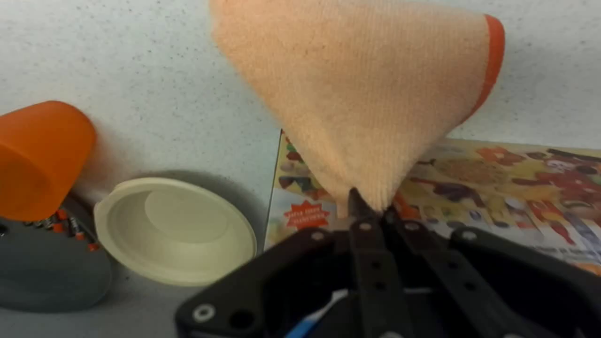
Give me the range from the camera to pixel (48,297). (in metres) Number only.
0.429

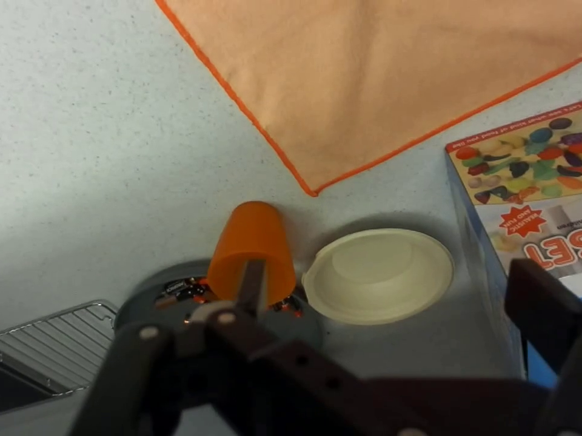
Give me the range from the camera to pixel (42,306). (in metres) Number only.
0.551

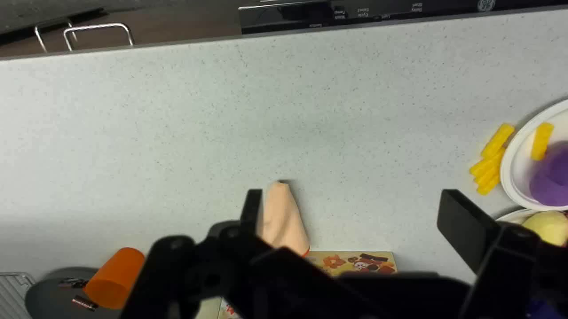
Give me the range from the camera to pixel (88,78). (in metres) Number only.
0.423

